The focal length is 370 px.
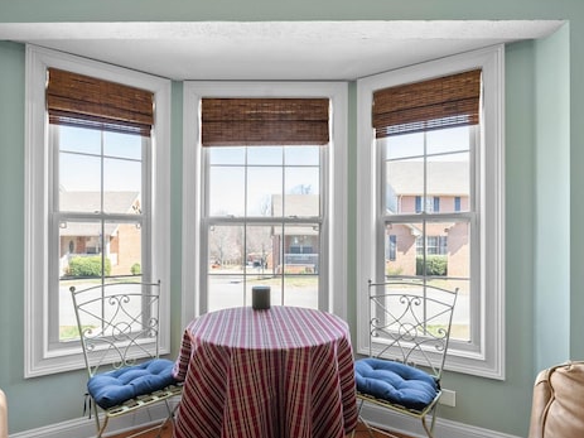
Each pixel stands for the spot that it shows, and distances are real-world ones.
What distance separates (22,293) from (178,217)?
1.07m

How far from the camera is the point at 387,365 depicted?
218cm

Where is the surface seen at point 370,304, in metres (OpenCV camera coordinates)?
(0.55, 0.61, 2.66)

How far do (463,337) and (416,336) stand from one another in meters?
0.28

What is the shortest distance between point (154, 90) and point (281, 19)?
1118 mm

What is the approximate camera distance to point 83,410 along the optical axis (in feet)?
7.23

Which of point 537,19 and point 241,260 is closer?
point 537,19

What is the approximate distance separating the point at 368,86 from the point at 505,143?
0.96m

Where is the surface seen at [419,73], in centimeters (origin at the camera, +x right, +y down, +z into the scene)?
(84, -97, 260)

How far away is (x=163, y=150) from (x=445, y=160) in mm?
1955

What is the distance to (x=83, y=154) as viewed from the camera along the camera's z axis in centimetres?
240

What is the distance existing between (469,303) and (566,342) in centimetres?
55

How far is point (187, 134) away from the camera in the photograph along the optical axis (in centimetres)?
265

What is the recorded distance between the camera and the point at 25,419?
2035mm

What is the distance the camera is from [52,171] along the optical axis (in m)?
2.27

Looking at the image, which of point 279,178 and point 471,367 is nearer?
point 471,367

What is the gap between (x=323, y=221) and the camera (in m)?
2.80

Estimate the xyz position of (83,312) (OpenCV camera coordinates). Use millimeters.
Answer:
(-1378, 618, 2305)

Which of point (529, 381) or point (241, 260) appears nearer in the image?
point (529, 381)

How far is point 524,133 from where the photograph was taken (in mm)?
2322

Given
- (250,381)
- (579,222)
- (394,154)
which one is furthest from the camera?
(394,154)

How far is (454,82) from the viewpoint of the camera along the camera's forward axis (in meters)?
2.52

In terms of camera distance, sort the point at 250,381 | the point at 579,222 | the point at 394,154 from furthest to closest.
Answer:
the point at 394,154 > the point at 579,222 > the point at 250,381
